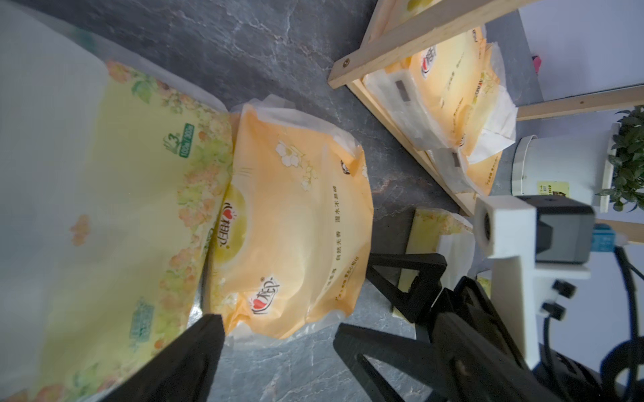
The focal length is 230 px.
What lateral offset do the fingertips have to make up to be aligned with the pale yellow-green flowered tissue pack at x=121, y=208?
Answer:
Left: 8.4 cm.
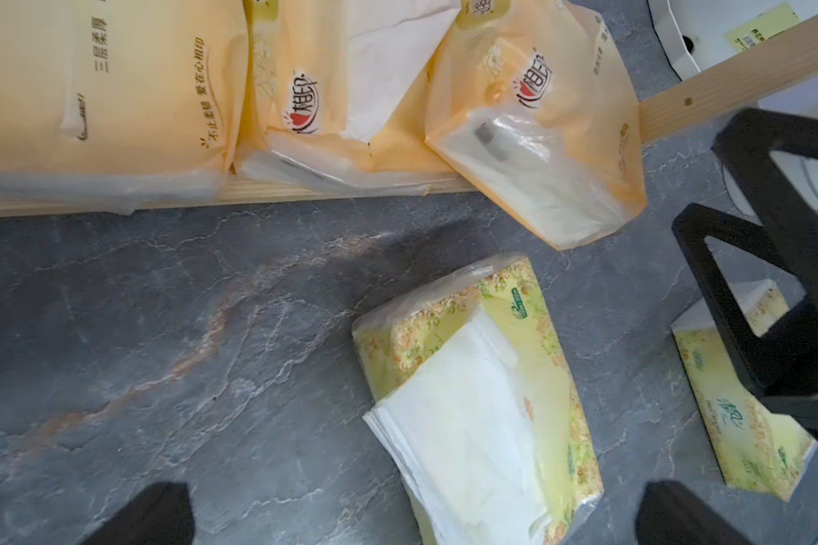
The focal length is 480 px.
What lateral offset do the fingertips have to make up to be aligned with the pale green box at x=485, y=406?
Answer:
Right: 3.5 cm.
